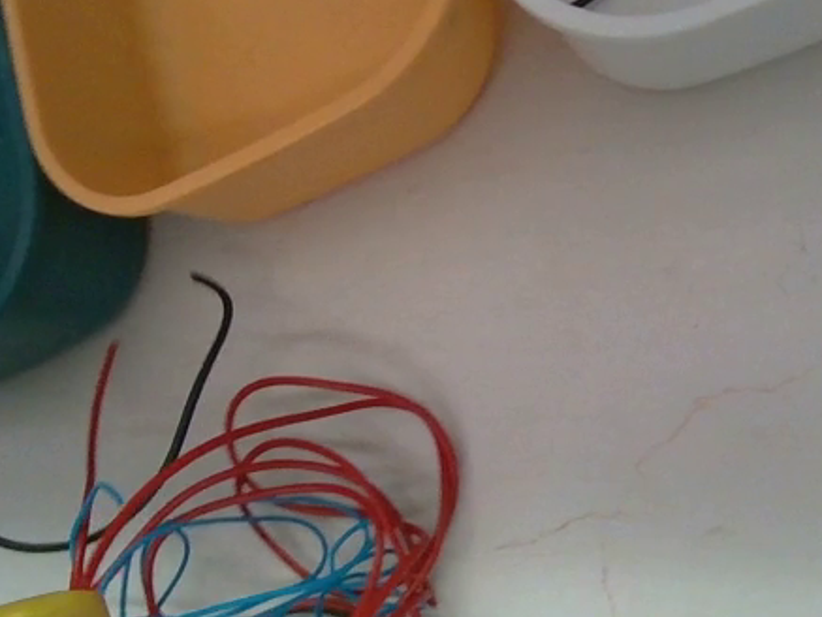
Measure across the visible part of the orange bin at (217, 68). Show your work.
Actual span ≈ 16.2 cm
Edges: (15, 69), (490, 69)
Span in pixels = 490 - 15 = 475 px
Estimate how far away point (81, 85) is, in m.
0.269
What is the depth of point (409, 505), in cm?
26.2
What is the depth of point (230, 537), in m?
0.288
